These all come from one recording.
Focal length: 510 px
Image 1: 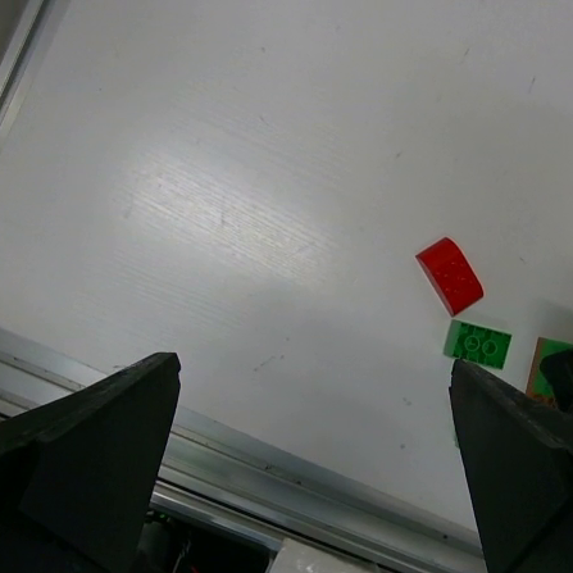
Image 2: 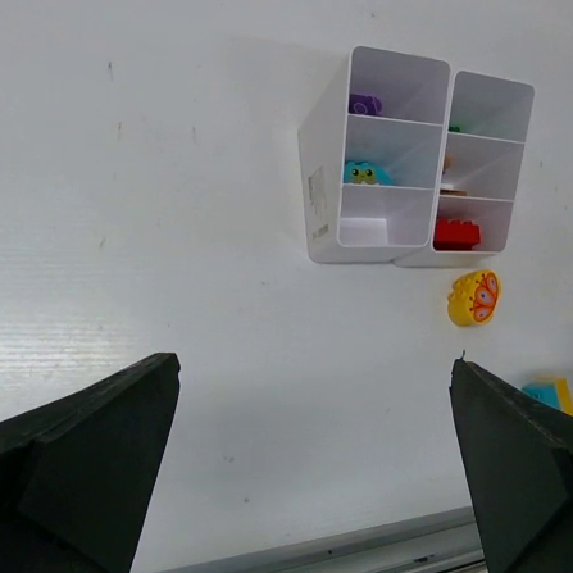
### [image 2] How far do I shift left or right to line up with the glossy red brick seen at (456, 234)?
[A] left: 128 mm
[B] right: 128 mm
B

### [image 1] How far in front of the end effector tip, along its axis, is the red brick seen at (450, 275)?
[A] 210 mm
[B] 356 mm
A

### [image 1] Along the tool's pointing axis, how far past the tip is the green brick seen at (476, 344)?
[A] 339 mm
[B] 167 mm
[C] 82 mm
B

